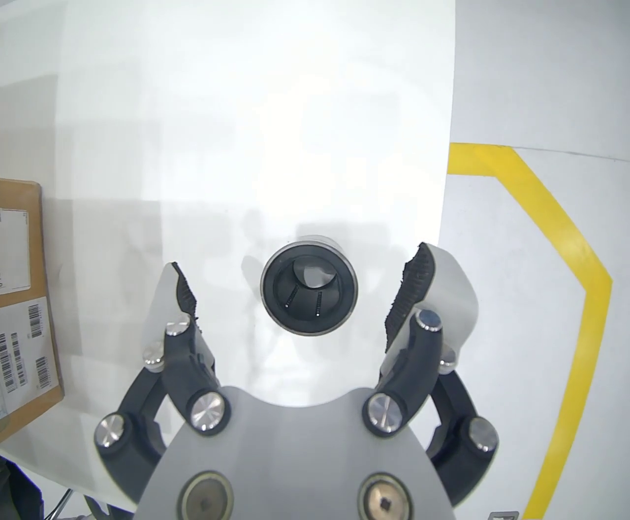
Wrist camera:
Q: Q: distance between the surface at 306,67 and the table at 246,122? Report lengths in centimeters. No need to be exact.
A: 6 cm
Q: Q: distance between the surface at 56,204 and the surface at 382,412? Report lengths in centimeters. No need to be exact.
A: 32 cm
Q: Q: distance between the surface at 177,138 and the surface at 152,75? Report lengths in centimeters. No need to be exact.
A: 6 cm
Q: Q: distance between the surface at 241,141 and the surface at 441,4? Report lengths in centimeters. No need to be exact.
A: 17 cm
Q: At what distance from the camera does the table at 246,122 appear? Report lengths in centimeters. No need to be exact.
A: 18 cm
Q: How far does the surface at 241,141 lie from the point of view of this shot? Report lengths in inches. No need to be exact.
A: 7 in
